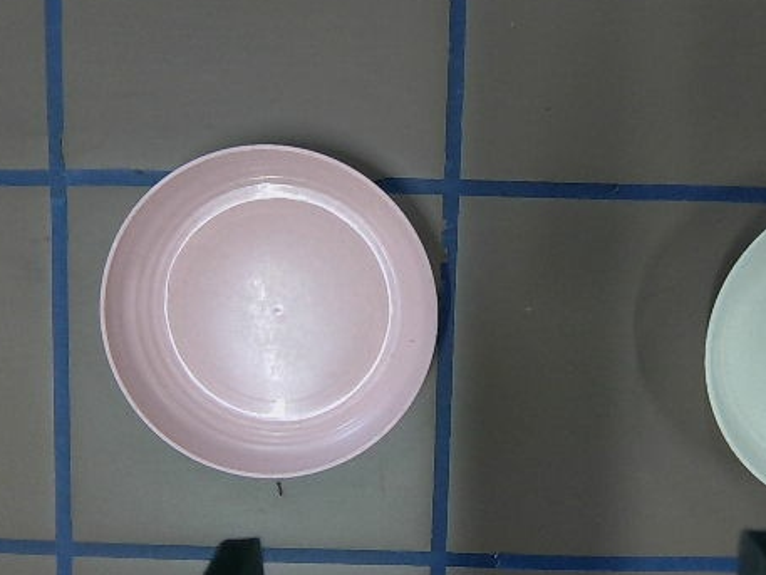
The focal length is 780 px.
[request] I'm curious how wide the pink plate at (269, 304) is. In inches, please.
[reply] Around 8.1 in
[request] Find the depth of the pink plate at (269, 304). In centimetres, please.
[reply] Around 48.9 cm
